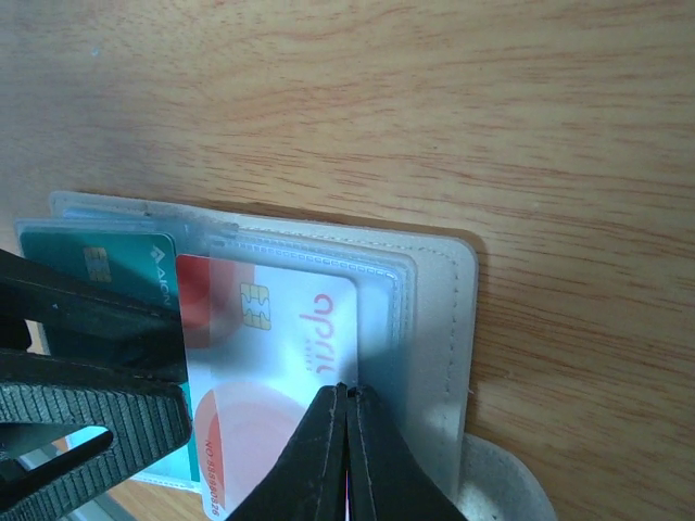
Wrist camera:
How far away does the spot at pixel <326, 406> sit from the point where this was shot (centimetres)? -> It's roughly 8.1 centimetres from the lens.
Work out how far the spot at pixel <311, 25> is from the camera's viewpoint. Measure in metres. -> 0.086 metres.
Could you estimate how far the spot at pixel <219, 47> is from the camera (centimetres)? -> Somewhere near 10.1 centimetres.
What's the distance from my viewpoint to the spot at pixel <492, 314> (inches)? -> I'd estimate 3.1 inches.
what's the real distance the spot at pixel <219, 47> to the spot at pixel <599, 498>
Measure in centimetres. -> Approximately 12.2 centimetres.
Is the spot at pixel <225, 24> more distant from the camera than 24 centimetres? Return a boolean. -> false
